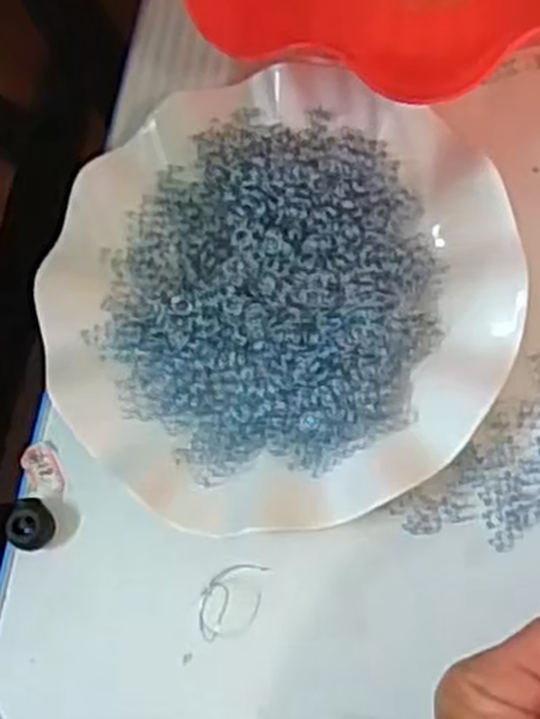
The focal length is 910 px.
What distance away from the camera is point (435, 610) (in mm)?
322

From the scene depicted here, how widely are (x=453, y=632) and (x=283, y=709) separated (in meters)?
0.07

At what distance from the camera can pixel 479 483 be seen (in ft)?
1.09

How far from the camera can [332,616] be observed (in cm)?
32.9

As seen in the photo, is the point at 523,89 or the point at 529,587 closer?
the point at 529,587

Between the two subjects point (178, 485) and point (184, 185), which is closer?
point (178, 485)

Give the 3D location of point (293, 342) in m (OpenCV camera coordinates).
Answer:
(0.009, -0.006, 0.342)

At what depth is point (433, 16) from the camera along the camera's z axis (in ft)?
1.31

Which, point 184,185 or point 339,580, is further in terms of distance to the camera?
point 184,185

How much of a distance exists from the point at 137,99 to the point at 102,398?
0.14 metres

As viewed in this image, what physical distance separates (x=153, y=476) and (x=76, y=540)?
0.151 ft

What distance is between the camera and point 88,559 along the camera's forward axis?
0.36 metres

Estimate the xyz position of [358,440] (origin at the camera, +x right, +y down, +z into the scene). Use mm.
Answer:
(33, 30, 334)

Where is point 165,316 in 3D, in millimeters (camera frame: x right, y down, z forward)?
(-40, -16, 361)

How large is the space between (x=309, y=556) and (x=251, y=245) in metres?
0.12

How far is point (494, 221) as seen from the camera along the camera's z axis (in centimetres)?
34.6

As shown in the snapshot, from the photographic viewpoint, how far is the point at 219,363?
352 millimetres

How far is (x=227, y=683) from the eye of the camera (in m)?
0.33

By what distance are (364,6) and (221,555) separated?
0.794 ft

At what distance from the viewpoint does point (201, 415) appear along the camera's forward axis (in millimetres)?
351

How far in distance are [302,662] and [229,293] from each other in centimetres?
14.1
